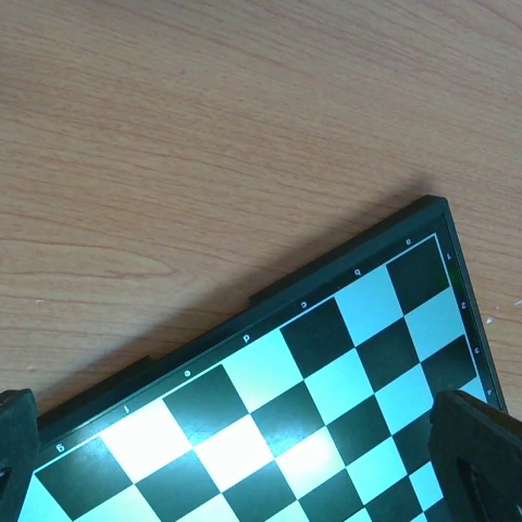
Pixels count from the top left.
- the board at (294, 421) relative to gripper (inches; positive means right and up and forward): [1.2, -3.6, 3.5]
